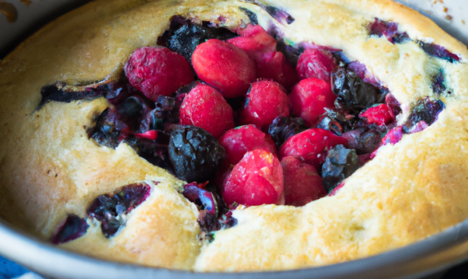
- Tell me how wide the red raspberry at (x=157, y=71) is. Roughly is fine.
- 2 centimetres or so.
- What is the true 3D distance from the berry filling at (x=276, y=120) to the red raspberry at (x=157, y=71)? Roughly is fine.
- About 4 centimetres, straight-line.
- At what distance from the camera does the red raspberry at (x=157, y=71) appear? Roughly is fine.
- The depth is 13 centimetres.
